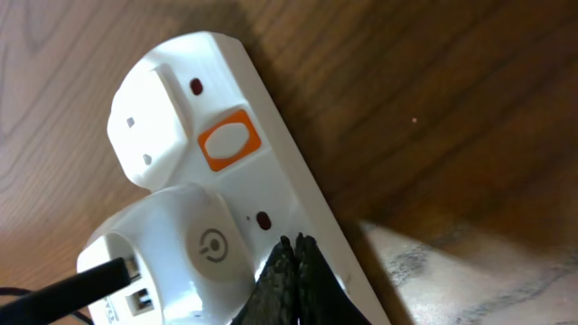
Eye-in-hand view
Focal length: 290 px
depth at the point at (526, 255) ... 0.09m
the point at (65, 301) to the point at (542, 208) dist ... 0.13m
depth order the point at (65, 301) vs the point at (380, 29) - farther ... The point at (380, 29)
how much farther the point at (174, 130) is than the point at (542, 208) ... 0.03m
